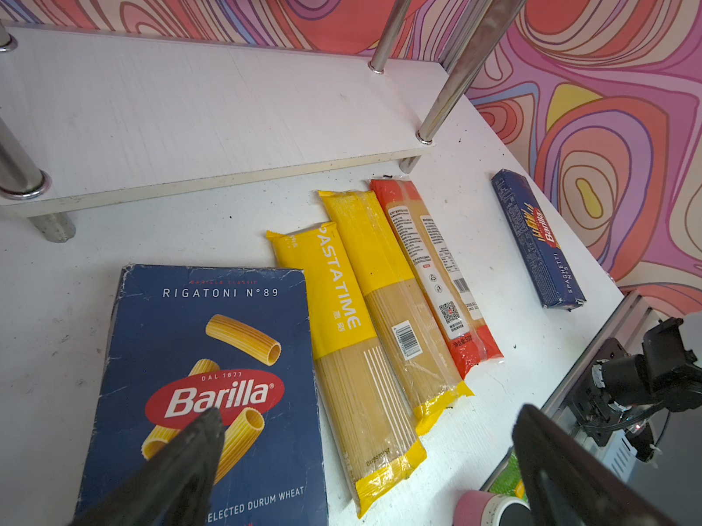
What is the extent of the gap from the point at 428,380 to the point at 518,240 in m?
0.353

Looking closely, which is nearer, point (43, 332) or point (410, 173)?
point (43, 332)

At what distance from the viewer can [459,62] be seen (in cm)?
37.6

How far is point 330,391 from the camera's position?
11.47 inches

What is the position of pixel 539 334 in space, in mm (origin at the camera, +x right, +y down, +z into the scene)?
(305, 107, 458)

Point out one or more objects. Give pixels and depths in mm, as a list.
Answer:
- rigatoni box (216, 341): 237 mm

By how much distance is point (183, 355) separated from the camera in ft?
0.734

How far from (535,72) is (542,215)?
36.3cm

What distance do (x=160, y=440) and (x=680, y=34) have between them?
0.878m

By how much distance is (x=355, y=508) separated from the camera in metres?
0.275

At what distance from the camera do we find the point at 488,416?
363mm

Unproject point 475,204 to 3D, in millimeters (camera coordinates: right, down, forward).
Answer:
(242, -107, 554)

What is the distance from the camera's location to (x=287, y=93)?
1.318ft

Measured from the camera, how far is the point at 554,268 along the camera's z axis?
1.598ft

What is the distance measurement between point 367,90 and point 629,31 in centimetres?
52.0

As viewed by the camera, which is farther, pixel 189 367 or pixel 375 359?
pixel 375 359

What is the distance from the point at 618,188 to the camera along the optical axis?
1.951ft

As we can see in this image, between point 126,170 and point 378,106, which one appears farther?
point 378,106
